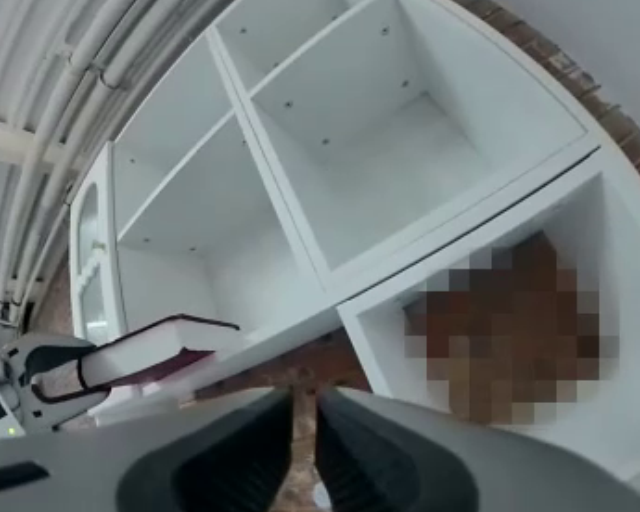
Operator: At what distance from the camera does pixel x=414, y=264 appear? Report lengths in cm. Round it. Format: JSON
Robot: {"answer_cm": 24}
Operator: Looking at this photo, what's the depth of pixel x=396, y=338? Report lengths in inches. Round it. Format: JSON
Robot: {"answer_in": 14}
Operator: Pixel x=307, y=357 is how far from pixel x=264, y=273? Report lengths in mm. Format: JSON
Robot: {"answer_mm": 214}
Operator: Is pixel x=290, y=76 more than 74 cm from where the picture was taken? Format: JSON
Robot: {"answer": false}
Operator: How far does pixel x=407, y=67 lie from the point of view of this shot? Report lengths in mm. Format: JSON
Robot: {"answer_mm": 426}
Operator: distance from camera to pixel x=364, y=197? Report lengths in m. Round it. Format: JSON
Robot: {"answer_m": 0.53}
